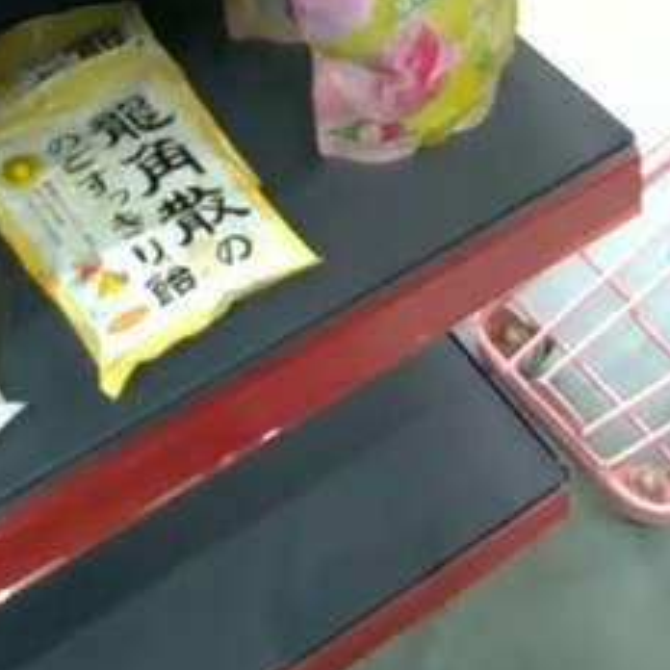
Input: I'm curious how wide the yellow bag @ (105,174) is. Measure in centimeters. Round it. Digits only.
Output: 13
Input: Need depth of the yellow bag @ (105,174) from the camera. Measure in centimeters. Round it. Digits only.
Output: 52
